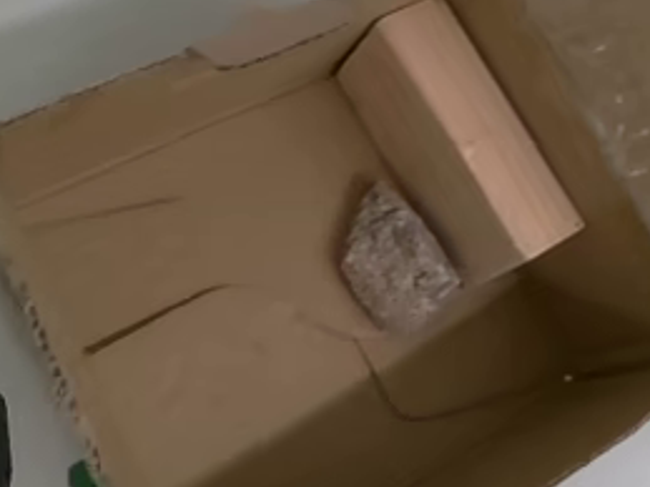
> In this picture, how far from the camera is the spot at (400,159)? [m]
Maybe 0.47 meters.
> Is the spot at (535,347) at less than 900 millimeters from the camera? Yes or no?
Yes.
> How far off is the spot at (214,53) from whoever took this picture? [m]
Roughly 0.35 meters.
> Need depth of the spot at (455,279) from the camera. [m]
I'd say 0.45 meters.
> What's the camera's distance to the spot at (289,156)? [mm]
It's 471 millimeters away.
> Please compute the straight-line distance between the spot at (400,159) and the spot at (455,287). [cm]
Looks like 7 centimeters.
